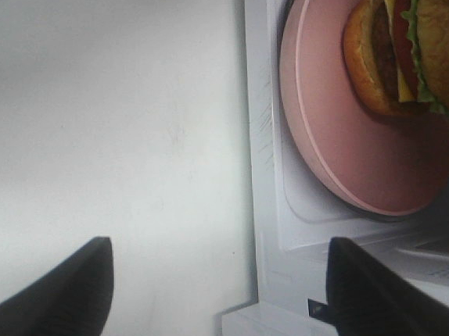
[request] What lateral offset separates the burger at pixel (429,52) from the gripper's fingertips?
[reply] That's 13.8 cm to the right.
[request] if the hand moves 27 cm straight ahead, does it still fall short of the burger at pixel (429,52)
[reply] no
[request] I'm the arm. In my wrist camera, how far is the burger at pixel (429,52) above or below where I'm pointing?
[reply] You need 4.7 cm up.
